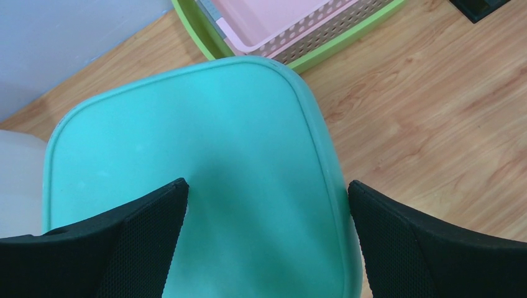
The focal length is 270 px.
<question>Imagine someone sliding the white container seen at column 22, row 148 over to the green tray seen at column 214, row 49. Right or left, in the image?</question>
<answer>right</answer>
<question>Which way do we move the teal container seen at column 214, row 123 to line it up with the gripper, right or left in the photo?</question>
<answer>right</answer>
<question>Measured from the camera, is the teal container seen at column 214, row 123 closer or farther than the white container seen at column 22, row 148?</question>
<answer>closer</answer>
